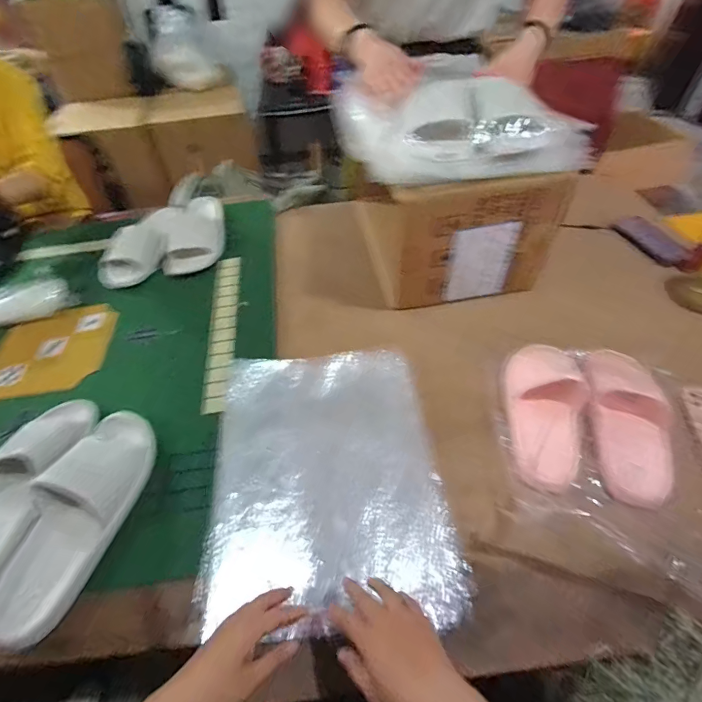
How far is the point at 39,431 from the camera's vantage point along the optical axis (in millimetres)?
573

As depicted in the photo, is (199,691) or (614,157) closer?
(199,691)

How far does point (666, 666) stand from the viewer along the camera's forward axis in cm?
43.5

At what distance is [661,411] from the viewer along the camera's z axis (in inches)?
22.13

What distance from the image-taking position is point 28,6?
170.0 centimetres

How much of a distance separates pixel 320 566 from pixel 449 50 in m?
1.043

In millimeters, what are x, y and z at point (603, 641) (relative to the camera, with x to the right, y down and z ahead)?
(278, 320, 450)

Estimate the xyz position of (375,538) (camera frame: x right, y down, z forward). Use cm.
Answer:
(3.1, 24.2, 52.4)

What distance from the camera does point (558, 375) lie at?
0.609m

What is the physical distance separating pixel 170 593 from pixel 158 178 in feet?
5.405

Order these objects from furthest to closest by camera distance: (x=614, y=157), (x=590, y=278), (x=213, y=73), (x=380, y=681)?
(x=213, y=73) → (x=614, y=157) → (x=590, y=278) → (x=380, y=681)

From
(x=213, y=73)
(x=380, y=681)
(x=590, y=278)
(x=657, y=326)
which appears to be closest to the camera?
(x=380, y=681)

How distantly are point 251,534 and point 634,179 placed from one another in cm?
183.0

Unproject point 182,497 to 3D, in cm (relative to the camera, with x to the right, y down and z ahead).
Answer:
(-23.4, 20.2, 55.7)

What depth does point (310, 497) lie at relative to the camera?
560 millimetres

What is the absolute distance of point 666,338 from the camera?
2.462ft

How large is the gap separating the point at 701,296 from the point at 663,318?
0.067 m

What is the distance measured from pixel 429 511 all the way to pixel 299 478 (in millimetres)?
184

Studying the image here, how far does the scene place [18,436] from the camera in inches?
22.58

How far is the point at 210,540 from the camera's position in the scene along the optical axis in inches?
20.01

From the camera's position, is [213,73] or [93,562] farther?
[213,73]

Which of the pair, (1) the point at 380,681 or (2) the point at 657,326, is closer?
(1) the point at 380,681

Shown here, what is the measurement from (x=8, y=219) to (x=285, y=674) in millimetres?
1027
